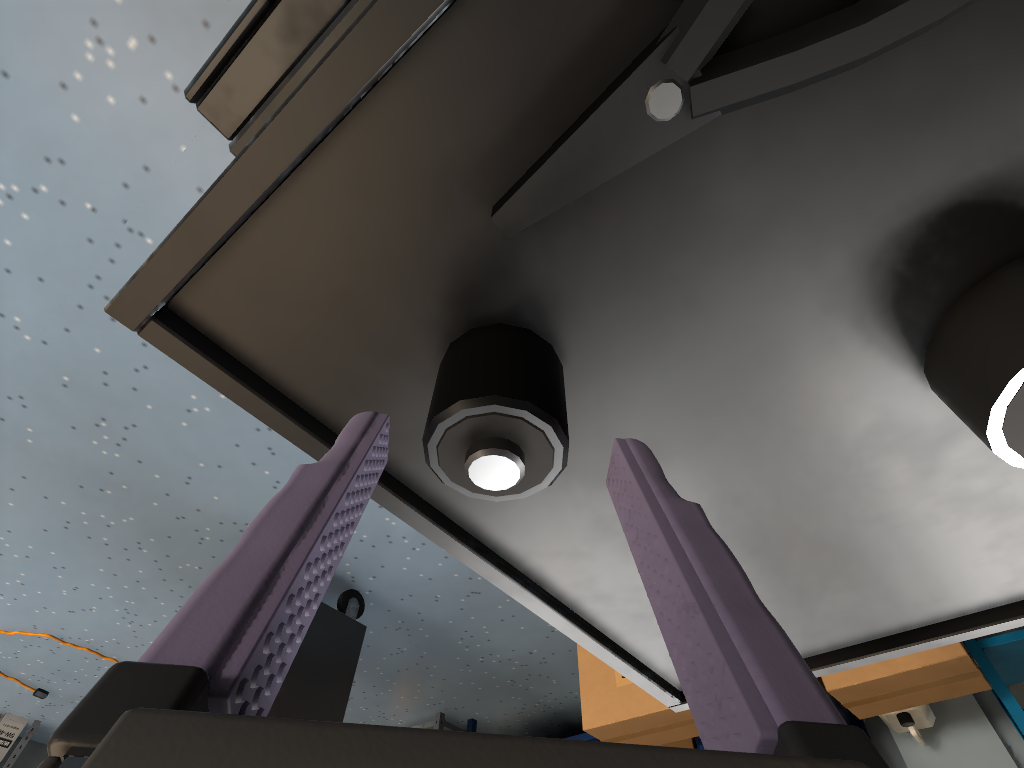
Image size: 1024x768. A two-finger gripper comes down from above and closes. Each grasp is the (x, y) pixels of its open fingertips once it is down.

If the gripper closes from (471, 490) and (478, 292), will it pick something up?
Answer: Yes

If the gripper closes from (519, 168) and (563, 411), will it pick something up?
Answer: No

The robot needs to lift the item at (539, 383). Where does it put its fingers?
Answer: [[401, 400], [592, 415]]

